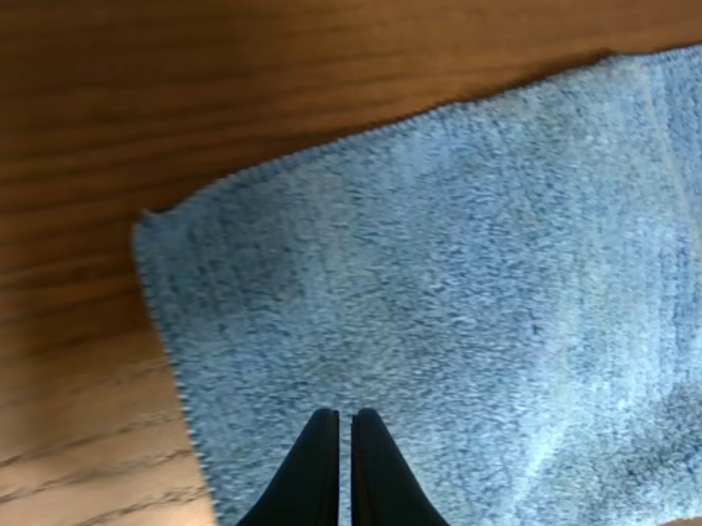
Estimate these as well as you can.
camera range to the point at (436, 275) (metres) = 0.142
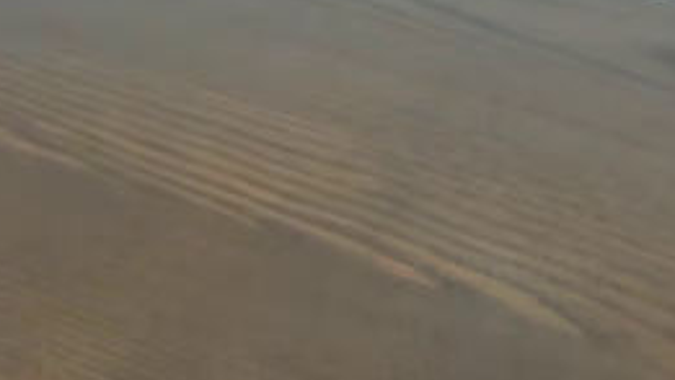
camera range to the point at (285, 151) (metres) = 0.400
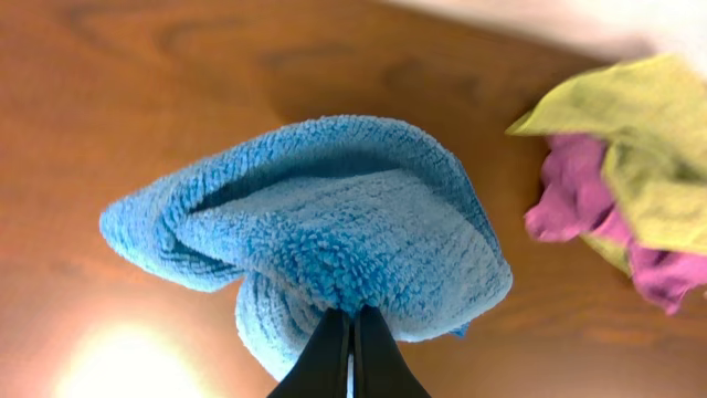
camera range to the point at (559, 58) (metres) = 0.441
